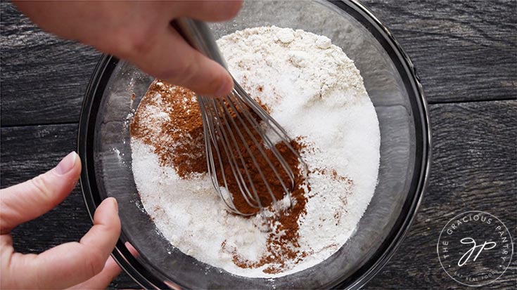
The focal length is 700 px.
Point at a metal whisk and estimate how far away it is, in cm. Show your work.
Pixel: (240, 137)
Edges: (187, 18), (273, 209)
Apparent span = √((273 − 187)² + (209 − 18)²) = 209 px
Actual span ≈ 15.6 cm
Depth = focal length × actual span / apparent span = 700 × 15.6 / 209 = 52.2 cm
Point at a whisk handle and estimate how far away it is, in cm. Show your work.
Pixel: (199, 38)
Edges: (176, 18), (226, 64)
Apparent span = √((226 − 176)² + (64 − 18)²) = 68 px
Actual span ≈ 3.7 cm
Depth = focal length × actual span / apparent span = 700 × 3.7 / 68 = 38.1 cm
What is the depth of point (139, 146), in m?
0.543
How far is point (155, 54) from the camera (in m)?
0.365
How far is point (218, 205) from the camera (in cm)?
53.6
